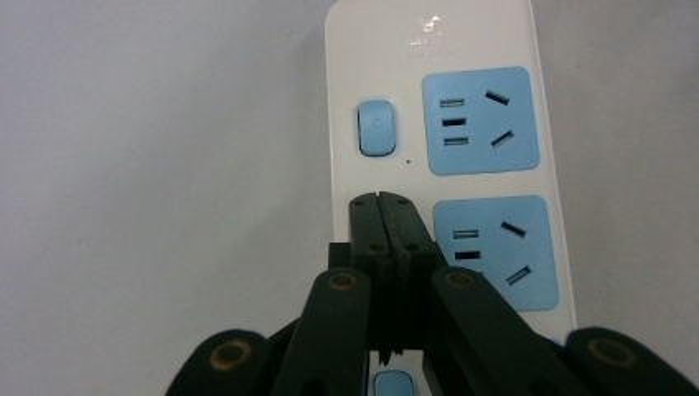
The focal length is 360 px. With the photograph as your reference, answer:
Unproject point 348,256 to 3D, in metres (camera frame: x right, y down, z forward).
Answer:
(0.000, 0.014, 0.086)

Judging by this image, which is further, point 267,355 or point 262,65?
point 262,65

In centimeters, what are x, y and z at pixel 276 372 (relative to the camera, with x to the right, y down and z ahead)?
(-1.2, 2.9, 5.9)

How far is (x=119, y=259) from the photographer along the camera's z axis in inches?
5.76

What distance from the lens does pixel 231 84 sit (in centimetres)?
15.4

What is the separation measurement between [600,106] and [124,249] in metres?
0.199

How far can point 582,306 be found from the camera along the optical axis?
0.412 feet

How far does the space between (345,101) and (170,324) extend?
0.109 metres

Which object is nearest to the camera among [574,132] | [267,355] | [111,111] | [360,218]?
[267,355]

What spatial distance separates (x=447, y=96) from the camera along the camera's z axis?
0.375ft

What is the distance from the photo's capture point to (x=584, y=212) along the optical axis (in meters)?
0.131

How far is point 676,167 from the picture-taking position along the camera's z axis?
0.428 feet

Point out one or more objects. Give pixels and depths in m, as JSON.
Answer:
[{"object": "power strip", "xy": [429, 124], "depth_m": 0.114}]

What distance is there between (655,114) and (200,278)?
7.37 inches

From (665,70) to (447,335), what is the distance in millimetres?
148

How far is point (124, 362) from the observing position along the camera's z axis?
13.9 cm

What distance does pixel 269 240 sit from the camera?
0.465ft
